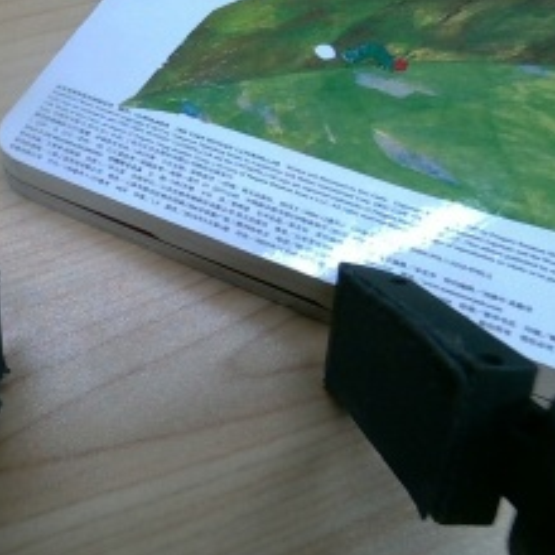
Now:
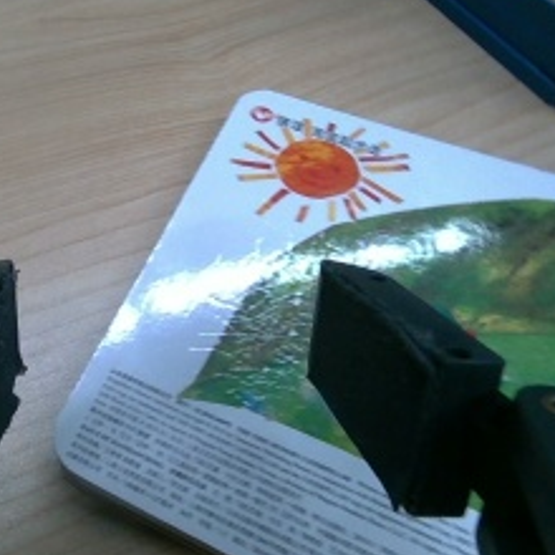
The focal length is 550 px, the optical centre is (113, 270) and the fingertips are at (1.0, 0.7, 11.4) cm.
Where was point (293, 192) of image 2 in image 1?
out of view
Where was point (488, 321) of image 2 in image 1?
[418, 53]
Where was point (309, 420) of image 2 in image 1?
[243, 122]
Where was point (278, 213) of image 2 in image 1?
out of view
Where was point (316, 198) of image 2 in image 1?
out of view
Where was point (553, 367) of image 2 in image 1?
[475, 84]
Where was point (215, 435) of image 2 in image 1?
[153, 133]
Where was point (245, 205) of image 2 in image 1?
out of view
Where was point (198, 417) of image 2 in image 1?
[137, 120]
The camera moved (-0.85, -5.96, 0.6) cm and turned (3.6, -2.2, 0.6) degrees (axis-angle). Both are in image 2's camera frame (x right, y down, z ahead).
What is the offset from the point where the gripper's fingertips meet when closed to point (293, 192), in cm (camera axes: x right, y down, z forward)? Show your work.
Same point in image 1: out of view, so can't triangulate
Depth by eye ≈ 15.8 cm
Right of the camera = (x - centre x) * depth / focal length = (293 - 113) * 15.8 / 550 = 5.2 cm
Down from the camera = (y - centre y) * depth / focal length = (192 - 270) * 15.8 / 550 = -2.2 cm
From the fingertips = (right, down, depth) - fingertips = (5.2, -2.2, 15.8) - (1.0, 0.7, 11.4) = (4.2, -2.9, 4.4) cm
Between the fingers? no
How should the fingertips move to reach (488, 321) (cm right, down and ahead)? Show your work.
Same point in image 1: (418, 53)
Lens distortion: small
Without the rotation = (418, 53) rotated by (-3.6, 2.2, -0.6) degrees = (437, 84)
Parallax in y = 84 - 321 = -237 px
Pixels from centre = 84 - 270 = -186 px
Depth = (focal length * move down - pixels from centre * move ahead) / parallax = (550 * (-5.96) - (-186) * 0.6) / (-237) = (-3278 - (-111.6)) / (-237) = -3166.4 / (-237) = 13.4 cm
Right of the camera = (x - centre x) * depth / focal length = (488 - 113) * 13.4 / 550 = 9.1 cm
Down from the camera = (y - centre y) * depth / focal length = (321 - 270) * 13.4 / 550 = 1.2 cm
From the fingertips = (right, down, depth) - fingertips = (9.1, 1.2, 13.4) - (1.0, 0.7, 11.4) = (8.1, 0.5, 2.0) cm
Between the fingers? no
